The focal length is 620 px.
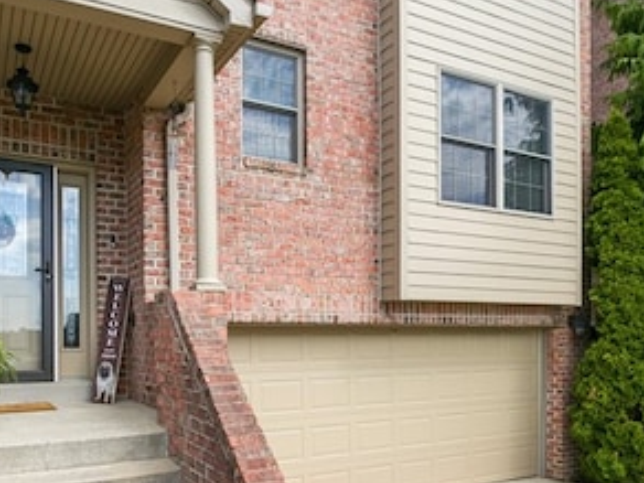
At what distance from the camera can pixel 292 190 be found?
18.8 ft

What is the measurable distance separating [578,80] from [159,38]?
5299 millimetres

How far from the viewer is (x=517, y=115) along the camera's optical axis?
7.05 metres

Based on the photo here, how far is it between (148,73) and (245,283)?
183cm

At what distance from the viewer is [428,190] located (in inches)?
242

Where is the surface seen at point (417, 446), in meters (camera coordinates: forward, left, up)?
(6.39, -1.01, -2.17)

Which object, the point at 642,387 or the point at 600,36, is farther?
the point at 600,36

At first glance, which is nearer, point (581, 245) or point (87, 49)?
point (87, 49)

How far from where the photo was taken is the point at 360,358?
6.13 meters

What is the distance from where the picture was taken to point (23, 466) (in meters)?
3.26

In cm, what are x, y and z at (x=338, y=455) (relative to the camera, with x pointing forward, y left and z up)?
(588, -16, -210)

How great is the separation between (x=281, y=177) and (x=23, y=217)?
2221 mm

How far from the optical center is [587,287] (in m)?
7.45

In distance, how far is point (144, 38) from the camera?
4283 mm

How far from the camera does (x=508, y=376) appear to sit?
717 cm

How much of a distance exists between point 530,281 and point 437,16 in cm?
289

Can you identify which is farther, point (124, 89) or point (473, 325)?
point (473, 325)

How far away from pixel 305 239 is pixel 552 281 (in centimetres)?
302

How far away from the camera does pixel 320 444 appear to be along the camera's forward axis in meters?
5.79

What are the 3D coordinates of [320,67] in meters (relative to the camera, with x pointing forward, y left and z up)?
(6.06, 0.02, 1.61)

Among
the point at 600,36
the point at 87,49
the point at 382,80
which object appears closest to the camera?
the point at 87,49

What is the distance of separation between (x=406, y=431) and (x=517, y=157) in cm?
319

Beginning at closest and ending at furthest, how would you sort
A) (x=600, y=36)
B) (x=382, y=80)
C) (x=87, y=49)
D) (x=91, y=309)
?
(x=87, y=49), (x=91, y=309), (x=382, y=80), (x=600, y=36)
